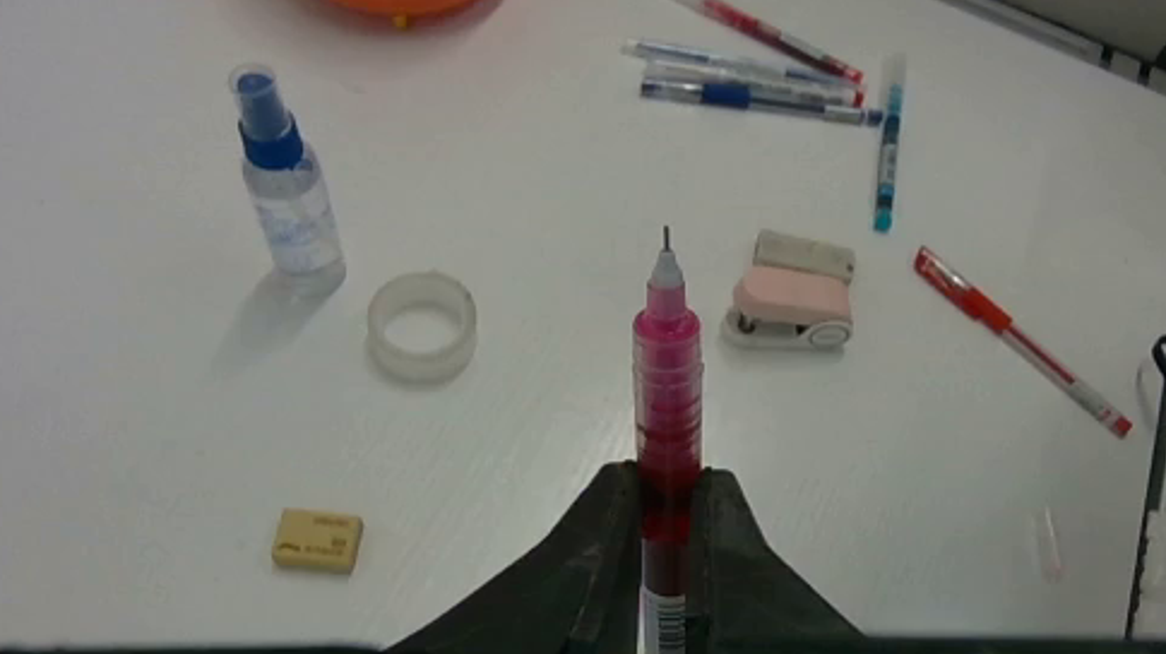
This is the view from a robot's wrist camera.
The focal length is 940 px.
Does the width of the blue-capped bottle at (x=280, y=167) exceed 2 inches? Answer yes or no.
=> No.
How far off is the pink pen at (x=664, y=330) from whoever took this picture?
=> 5.0 inches.
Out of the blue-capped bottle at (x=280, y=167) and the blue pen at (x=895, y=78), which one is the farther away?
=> The blue pen.
